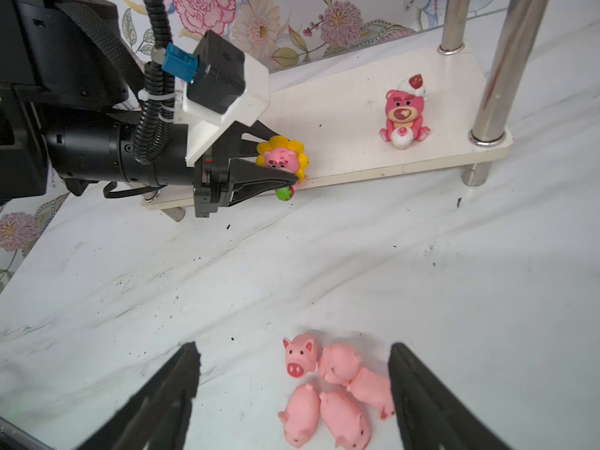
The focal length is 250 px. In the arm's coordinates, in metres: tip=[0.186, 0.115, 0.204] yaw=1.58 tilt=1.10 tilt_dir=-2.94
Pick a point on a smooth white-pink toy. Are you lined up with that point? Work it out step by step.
Smooth white-pink toy: pixel (299, 417)
Where the gripper would land if lowered straight down: (354, 378)
Offset right in the image ~ -0.055 m
Offset up in the image ~ -0.027 m
Image right, in the arm's axes = (cos(yaw), sin(yaw)) = (cos(1.58), sin(1.58)) = (-0.009, 1.000)
Image up, in the arm's axes = (-sin(yaw), cos(yaw)) = (-1.000, -0.009)
Move = offset right * image right + offset up * image up = -0.055 * (-0.009, 1.000) + (-0.027) * (-1.000, -0.009) = (0.027, -0.055) m
Goal = tip + move = (0.186, 0.115) + (0.027, -0.055) = (0.213, 0.060) m
Distance to move = sqrt(0.027**2 + (-0.055)**2) = 0.061 m
Lined up (within 0.02 m)? 0.061 >= 0.02, so no
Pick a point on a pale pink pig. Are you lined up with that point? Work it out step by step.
Pale pink pig: pixel (341, 414)
Where the gripper would land if lowered straight down: (354, 378)
Offset right in the image ~ -0.015 m
Offset up in the image ~ -0.025 m
Image right, in the arm's axes = (cos(yaw), sin(yaw)) = (cos(1.58), sin(1.58)) = (-0.009, 1.000)
Image up, in the arm's axes = (-sin(yaw), cos(yaw)) = (-1.000, -0.009)
Move = offset right * image right + offset up * image up = -0.015 * (-0.009, 1.000) + (-0.025) * (-1.000, -0.009) = (0.025, -0.015) m
Goal = tip + move = (0.186, 0.115) + (0.025, -0.015) = (0.211, 0.100) m
Distance to move = sqrt(0.025**2 + (-0.015)**2) = 0.029 m
Lined up (within 0.02 m)? 0.029 >= 0.02, so no
